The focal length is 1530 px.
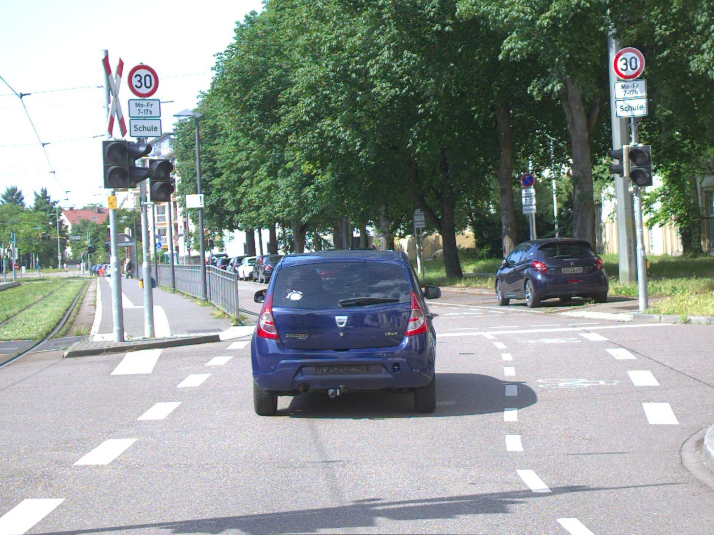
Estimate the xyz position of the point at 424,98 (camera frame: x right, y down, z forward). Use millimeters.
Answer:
(2097, -5234, 47650)

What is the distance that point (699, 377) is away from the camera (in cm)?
1689

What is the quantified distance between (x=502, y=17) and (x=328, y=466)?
73.9ft

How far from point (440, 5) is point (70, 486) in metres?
28.0

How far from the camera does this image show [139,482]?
1031 centimetres

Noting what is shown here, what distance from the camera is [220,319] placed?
3041cm

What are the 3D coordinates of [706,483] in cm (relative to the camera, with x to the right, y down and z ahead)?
(232, 142, 1015)

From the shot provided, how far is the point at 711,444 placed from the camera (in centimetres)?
1220

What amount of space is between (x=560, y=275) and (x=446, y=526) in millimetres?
23749

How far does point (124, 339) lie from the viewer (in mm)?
26458

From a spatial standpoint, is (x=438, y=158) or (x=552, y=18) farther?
(x=438, y=158)

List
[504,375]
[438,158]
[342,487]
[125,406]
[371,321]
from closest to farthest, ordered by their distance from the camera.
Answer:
[342,487] < [371,321] < [125,406] < [504,375] < [438,158]

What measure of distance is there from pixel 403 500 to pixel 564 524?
1.29 metres

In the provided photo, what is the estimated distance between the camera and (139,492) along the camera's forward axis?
9.85 metres

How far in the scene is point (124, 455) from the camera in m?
11.7

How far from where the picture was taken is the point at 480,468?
10886 mm

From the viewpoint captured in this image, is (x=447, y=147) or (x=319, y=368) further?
(x=447, y=147)

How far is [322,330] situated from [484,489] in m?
3.83

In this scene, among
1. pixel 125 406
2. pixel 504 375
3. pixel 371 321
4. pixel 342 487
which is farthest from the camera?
pixel 504 375

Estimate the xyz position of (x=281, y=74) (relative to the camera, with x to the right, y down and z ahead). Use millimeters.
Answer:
(-2577, -6529, 51980)

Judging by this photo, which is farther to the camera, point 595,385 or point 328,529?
point 595,385

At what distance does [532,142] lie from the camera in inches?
2040

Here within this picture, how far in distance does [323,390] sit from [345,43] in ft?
91.2
